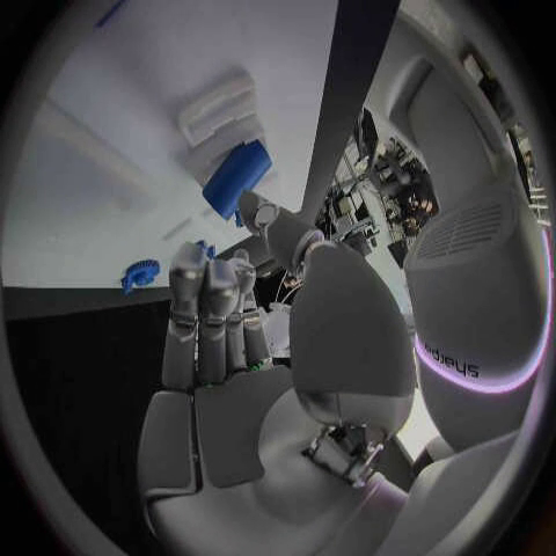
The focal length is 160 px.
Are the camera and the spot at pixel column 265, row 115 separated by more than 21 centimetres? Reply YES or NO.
NO.
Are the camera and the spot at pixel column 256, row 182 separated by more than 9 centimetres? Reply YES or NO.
YES.
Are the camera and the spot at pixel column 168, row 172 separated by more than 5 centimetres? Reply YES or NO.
YES.
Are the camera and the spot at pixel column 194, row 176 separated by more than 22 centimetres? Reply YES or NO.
NO.
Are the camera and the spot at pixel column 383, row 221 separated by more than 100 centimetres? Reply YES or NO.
YES.
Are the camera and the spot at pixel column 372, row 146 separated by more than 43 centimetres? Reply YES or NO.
YES.
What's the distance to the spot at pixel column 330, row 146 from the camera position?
18 centimetres.
